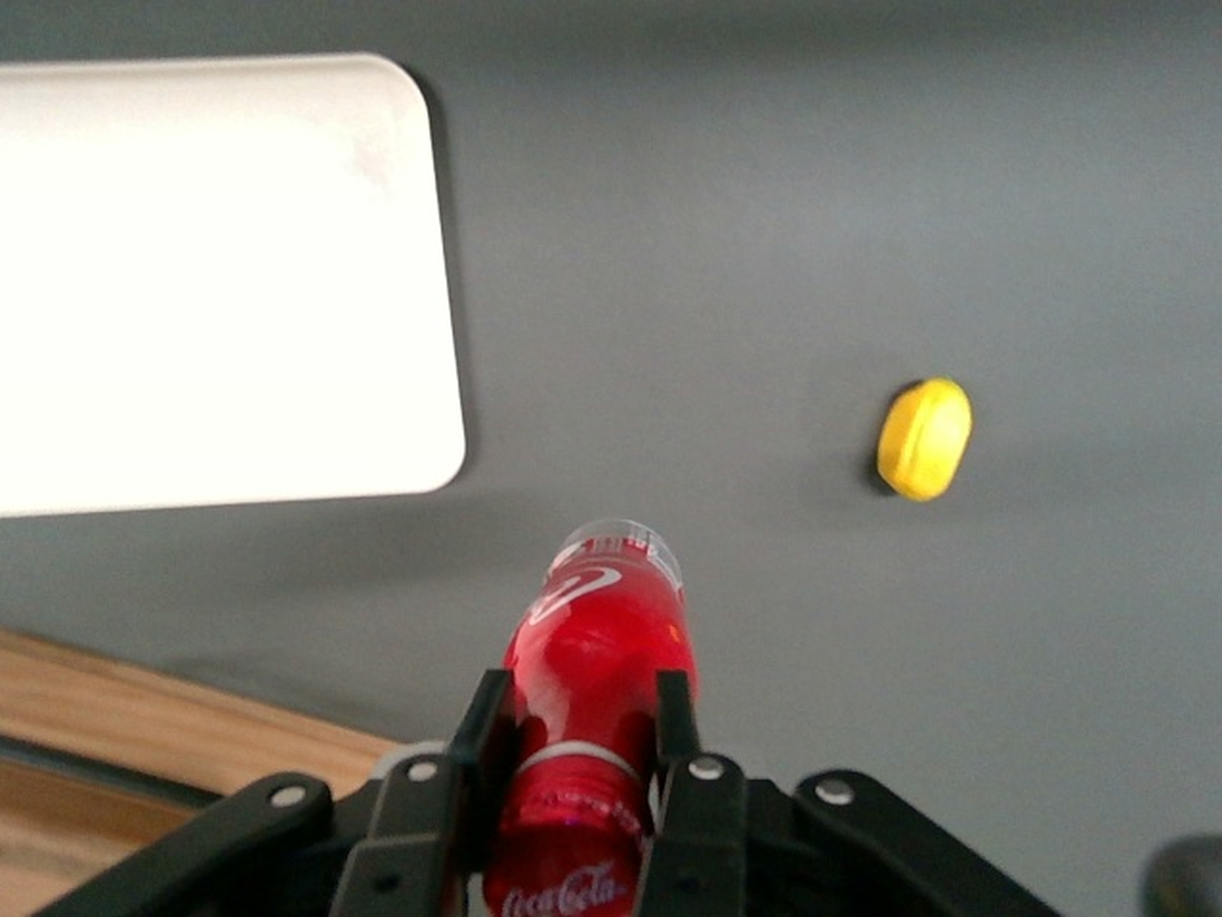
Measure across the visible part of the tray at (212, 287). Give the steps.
Physical size ≈ 27.1 cm
Edge pixels: (222, 60), (234, 503)
Size in the image = √((234 − 222)² + (503 − 60)²) = 443 px
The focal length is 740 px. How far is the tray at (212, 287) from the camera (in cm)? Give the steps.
Distance = focal length × physical size ÷ size in the image = 740 × 27.1 ÷ 443 = 45.3 cm
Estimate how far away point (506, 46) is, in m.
0.42
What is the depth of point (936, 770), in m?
0.61
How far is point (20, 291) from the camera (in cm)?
44.5
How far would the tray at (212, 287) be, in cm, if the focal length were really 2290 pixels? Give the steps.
Distance = focal length × physical size ÷ size in the image = 2290 × 27.1 ÷ 443 = 140.1 cm
